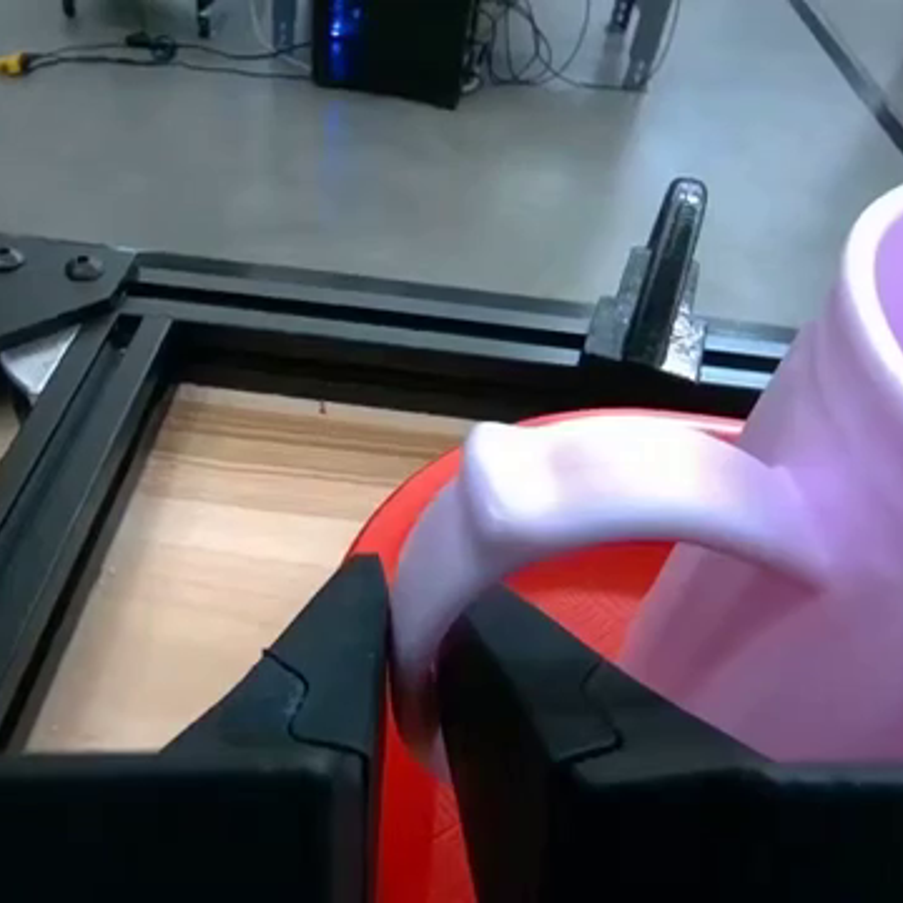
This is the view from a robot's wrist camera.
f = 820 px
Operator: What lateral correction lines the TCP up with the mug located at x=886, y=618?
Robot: 37mm right, approximately.
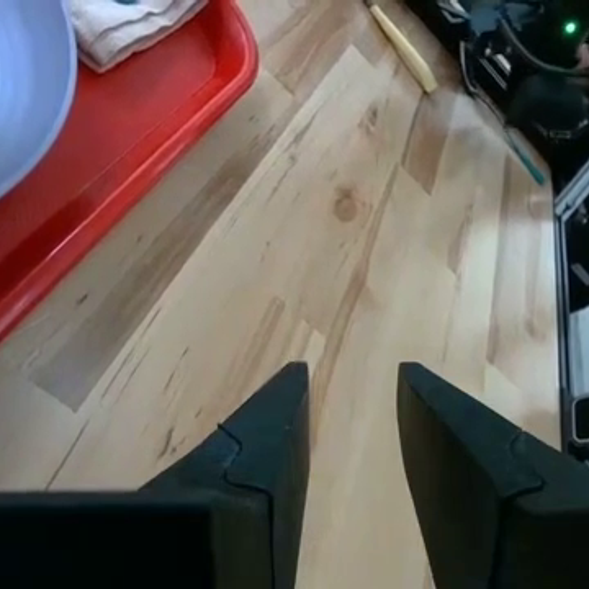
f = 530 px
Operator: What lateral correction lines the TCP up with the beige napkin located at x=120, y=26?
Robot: 114mm left, approximately.
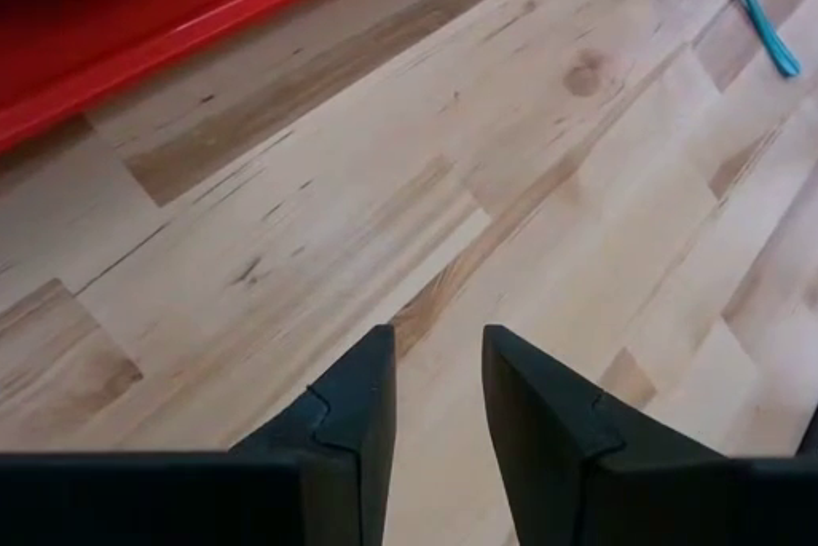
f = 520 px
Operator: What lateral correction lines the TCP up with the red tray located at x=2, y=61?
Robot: 145mm left, approximately.
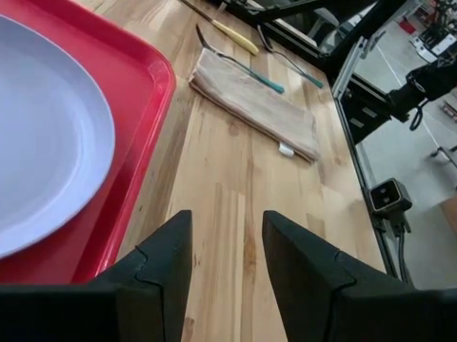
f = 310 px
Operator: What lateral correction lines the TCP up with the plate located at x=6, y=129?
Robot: 177mm left, approximately.
